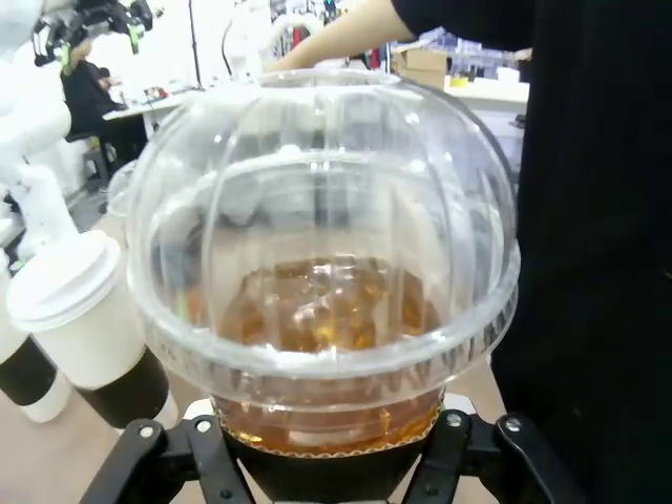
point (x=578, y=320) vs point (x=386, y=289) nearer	point (x=386, y=289)
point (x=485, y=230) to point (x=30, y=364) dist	36.2 cm
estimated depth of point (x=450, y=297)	7.9 cm
